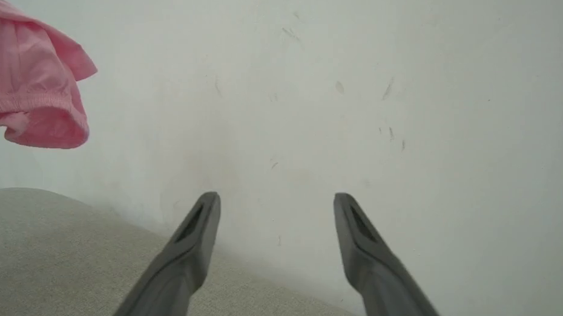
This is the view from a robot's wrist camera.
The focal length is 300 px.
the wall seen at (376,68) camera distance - 14.9 in
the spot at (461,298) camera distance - 15.2 in
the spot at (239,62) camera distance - 17.7 in
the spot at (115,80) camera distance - 22.3 in
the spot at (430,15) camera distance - 13.7 in
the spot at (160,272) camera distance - 2.9 in
